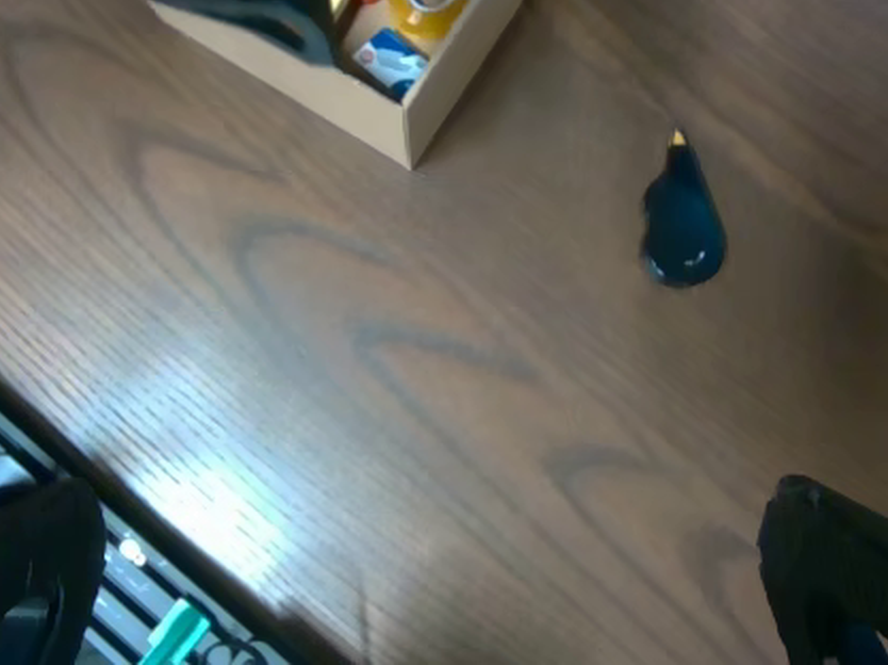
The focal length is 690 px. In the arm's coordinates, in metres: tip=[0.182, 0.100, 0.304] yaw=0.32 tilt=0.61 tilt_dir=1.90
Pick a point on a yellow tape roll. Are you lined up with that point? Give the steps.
Yellow tape roll: pixel (424, 3)
Going straight down, the gripper lands at: (425, 433)
Gap right in the picture ≈ -0.003 m
Gap up in the picture ≈ 0.265 m
Picture right, in the arm's axes = (cos(yaw), sin(yaw)) = (cos(0.32), sin(0.32)) = (0.949, 0.315)
Picture up, in the arm's axes = (-sin(yaw), cos(yaw)) = (-0.315, 0.949)
Move = gap right × picture right + gap up × picture up = -0.003 × (0.949, 0.315) + 0.265 × (-0.315, 0.949) = (-0.086, 0.251) m
Goal = tip + move = (0.182, 0.100) + (-0.086, 0.251) = (0.096, 0.351) m
Distance to move = √((-0.086)² + 0.251²) = 0.265 m
Lined up (within 0.02 m)? 0.265 ≥ 0.02, so no
